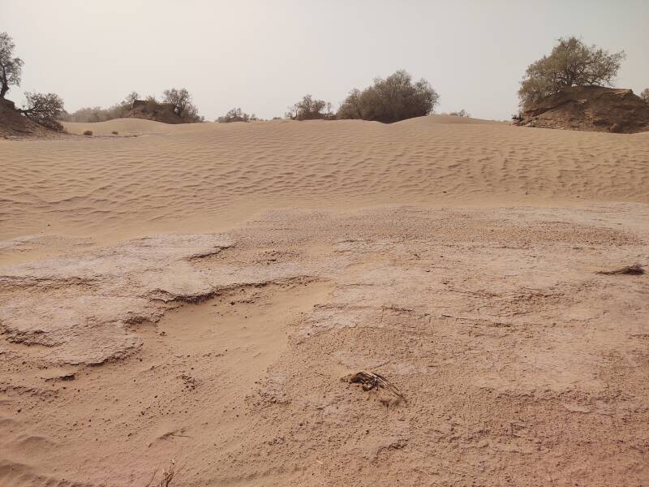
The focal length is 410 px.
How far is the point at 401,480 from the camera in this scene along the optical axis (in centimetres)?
155

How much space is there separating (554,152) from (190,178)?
749 cm

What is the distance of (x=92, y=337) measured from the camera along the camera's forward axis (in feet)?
8.31

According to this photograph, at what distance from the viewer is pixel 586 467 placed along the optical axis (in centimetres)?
155

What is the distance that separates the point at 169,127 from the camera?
66.7ft

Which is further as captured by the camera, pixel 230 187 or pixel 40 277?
pixel 230 187

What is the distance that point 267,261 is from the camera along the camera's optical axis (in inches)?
150

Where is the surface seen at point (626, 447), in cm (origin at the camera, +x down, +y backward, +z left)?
(81, -162, -121)

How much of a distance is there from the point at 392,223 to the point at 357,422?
3.41 meters

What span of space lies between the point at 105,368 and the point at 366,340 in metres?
1.49

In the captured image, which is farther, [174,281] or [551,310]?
[174,281]

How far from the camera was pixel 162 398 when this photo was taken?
2092mm

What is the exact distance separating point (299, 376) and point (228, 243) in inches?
94.5

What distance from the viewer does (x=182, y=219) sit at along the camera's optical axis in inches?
225

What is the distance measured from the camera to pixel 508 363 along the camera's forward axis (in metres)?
2.18

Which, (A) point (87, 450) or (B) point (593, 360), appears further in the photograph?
(B) point (593, 360)

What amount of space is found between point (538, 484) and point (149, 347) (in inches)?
83.4

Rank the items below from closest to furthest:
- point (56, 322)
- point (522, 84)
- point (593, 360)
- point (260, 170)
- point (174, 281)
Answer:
point (593, 360) < point (56, 322) < point (174, 281) < point (260, 170) < point (522, 84)

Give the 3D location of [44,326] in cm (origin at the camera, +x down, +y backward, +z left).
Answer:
(54, -264, 182)

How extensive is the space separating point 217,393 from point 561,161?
8433 millimetres

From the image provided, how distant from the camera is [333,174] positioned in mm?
7750

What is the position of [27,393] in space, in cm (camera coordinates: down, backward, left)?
(78, -212, 155)

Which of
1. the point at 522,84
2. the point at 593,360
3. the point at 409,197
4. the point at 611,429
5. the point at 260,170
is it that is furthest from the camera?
the point at 522,84
